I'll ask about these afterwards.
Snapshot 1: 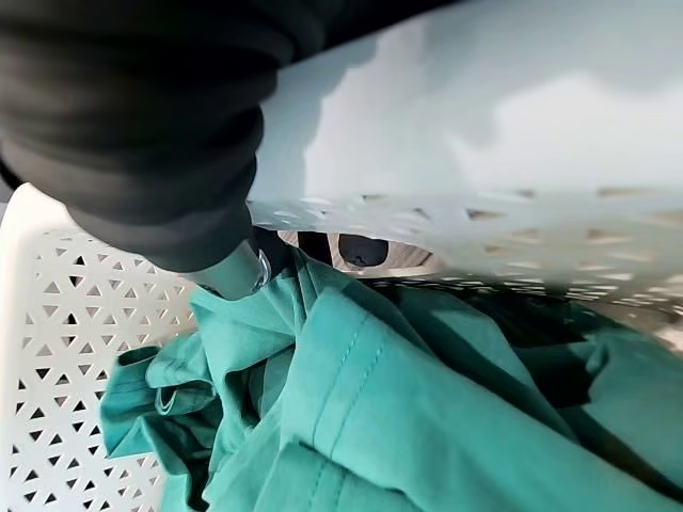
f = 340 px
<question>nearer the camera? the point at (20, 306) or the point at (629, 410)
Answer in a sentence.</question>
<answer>For the point at (20, 306) versus the point at (629, 410), closer to the camera is the point at (629, 410).</answer>
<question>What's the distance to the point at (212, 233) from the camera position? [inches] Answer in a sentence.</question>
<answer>In this image, the depth of the point at (212, 233) is roughly 2.7 inches.</answer>
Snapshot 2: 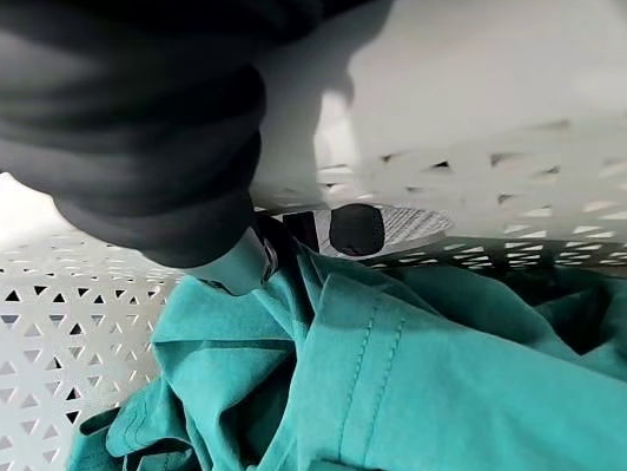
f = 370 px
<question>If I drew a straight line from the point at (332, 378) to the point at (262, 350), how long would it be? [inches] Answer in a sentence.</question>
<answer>The point at (262, 350) lies at a distance from the point at (332, 378) of about 1.7 inches.</answer>
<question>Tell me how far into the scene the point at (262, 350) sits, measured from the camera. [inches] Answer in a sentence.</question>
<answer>The point at (262, 350) appears at a camera distance of 4.9 inches.</answer>
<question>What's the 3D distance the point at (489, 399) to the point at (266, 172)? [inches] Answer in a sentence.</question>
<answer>The estimated distance from the point at (266, 172) to the point at (489, 399) is 2.8 inches.</answer>
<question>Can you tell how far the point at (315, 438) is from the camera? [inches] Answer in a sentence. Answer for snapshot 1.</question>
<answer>Looking through the camera, the point at (315, 438) is about 3.2 inches away.</answer>
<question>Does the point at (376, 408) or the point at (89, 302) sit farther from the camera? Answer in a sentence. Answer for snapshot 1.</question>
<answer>Comparing the point at (376, 408) with the point at (89, 302), the object at greater depth is the point at (89, 302).</answer>
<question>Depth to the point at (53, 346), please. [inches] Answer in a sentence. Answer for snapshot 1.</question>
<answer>The distance between the lens and the point at (53, 346) is 5.7 inches.</answer>
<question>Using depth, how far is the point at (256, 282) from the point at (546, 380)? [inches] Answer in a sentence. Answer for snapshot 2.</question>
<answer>The Euclidean distance from the point at (256, 282) to the point at (546, 380) measures 2.8 inches.</answer>
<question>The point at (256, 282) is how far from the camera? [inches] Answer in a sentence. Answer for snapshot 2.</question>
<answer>Relative to the camera, the point at (256, 282) sits at a depth of 3.7 inches.</answer>
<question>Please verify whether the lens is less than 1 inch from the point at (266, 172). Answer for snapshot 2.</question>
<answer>No.</answer>
